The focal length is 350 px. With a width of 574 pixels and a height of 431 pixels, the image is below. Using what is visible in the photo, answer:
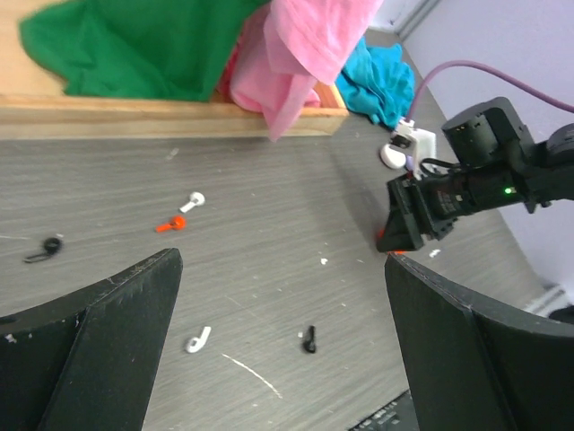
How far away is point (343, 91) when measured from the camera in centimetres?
63.9

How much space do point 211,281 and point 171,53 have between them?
0.26 meters

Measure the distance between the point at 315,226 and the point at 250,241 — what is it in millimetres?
105

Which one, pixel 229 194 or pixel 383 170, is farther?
pixel 383 170

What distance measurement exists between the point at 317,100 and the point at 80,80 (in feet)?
1.06

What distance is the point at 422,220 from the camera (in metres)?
0.46

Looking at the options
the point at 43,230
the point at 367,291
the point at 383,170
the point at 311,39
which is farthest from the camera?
the point at 383,170

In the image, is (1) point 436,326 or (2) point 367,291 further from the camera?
(2) point 367,291

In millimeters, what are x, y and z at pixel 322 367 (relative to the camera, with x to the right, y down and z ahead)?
(41, 176, 410)

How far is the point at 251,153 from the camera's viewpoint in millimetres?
498

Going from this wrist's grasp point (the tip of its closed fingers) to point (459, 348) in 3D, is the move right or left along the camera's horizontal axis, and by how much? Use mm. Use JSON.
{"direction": "right", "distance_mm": 45}

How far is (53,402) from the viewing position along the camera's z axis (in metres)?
0.07

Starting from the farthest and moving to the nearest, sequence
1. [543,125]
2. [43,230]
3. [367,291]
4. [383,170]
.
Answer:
[543,125], [383,170], [367,291], [43,230]

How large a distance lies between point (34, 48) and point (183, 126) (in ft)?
0.58

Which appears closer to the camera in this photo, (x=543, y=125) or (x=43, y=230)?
(x=43, y=230)

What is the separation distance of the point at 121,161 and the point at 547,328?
420 mm

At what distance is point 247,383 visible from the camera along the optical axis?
362 millimetres

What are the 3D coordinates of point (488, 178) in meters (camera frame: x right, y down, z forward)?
(0.228, -0.044, 0.395)

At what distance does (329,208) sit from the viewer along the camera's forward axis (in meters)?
0.52

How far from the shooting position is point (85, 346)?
79 millimetres

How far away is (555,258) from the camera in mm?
734

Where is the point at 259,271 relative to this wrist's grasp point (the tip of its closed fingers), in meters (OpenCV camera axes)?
(-0.031, 0.049, 0.275)

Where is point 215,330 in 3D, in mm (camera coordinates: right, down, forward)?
(-75, 120, 371)

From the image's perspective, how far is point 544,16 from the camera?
688mm

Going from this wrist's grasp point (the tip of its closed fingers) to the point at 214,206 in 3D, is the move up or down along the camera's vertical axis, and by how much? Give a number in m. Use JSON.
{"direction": "up", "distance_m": 0.030}

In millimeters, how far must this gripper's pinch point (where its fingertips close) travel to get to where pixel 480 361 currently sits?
87

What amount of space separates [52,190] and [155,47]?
19.7 centimetres
